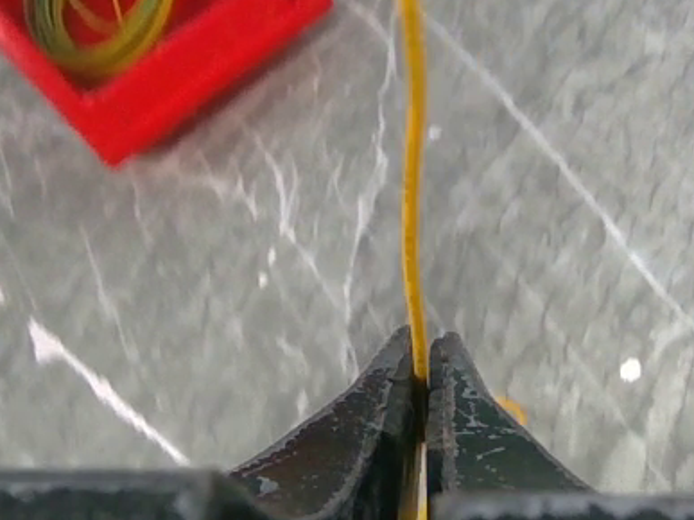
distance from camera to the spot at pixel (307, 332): 29.7 centimeters
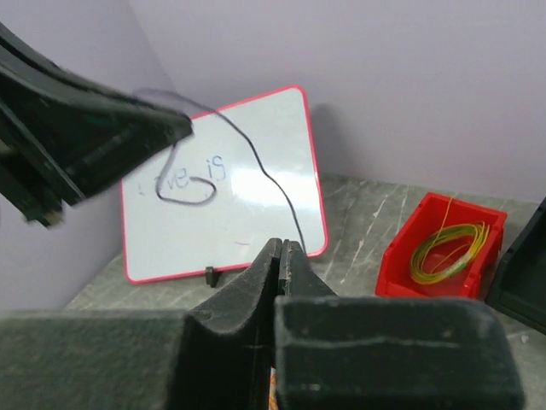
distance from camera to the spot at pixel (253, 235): 64.6 centimeters
